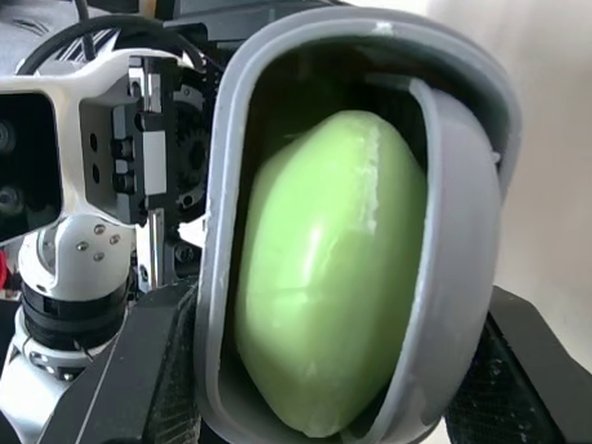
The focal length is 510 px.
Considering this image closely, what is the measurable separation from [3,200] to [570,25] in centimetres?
17.1

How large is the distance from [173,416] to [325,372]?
0.77 inches

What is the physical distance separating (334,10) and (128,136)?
8.9 centimetres

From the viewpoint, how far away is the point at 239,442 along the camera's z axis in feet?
0.221

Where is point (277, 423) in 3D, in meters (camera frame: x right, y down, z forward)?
(-0.003, 0.028, 0.068)

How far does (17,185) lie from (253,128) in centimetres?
9.0

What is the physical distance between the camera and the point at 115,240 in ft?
0.830

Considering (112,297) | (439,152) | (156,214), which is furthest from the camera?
(112,297)

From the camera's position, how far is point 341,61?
6.8cm

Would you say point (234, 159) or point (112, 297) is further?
point (112, 297)

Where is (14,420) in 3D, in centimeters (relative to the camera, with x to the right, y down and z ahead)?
(-16.8, 11.9, 28.3)

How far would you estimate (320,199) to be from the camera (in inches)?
2.46

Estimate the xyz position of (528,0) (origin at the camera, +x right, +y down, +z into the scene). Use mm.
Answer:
(76, -72, 173)

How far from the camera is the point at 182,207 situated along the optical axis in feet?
0.516

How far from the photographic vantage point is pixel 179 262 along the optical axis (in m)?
0.159

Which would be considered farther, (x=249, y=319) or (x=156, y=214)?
(x=156, y=214)

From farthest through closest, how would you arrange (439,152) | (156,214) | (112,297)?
(112,297)
(156,214)
(439,152)

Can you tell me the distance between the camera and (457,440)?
0.239ft

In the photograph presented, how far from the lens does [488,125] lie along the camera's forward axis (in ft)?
0.246

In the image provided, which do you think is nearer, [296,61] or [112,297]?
[296,61]

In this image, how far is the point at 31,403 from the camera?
0.921ft

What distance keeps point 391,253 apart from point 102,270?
22.8 centimetres
